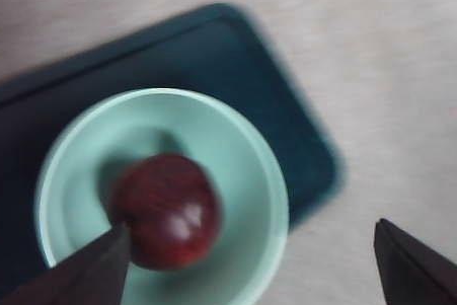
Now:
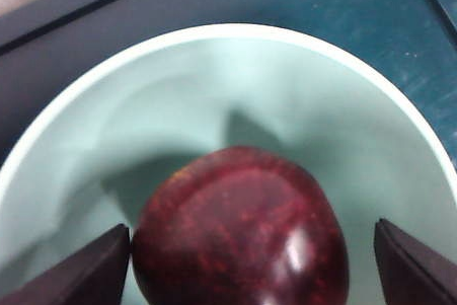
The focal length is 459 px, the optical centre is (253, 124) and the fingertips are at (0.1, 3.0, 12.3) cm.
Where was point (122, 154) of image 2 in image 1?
[99, 158]
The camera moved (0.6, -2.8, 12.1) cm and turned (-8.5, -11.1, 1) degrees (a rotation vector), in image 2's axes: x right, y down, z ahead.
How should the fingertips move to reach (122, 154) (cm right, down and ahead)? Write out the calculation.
In image 1: (99, 158)
Lens distortion: small
Corrected for the turn = (99, 158) rotated by (8.5, 11.1, -1) degrees = (193, 91)
Parallax in x = 193 - 122 = 71 px
Pixels from centre = 193 - 253 = -60 px
Depth = (focal length × move right - pixels from centre × move ahead) / parallax = (459 × 0.6 - (-60) × 12.1) / 71 = (275.4 - (-726)) / 71 = 1001.4 / 71 = 14.1 cm
Right of the camera = (x - centre x) × depth / focal length = (122 - 253) × 14.1 / 459 = -4.0 cm
Down from the camera = (y - centre y) × depth / focal length = (154 - 124) × 14.1 / 459 = 0.9 cm
Offset = (right, down, depth) - fingertips = (-4.0, 0.9, 14.1) - (0.1, 3.0, 12.3) = (-4.1, -2.1, 1.8) cm
Is that point where the fingertips would close? no
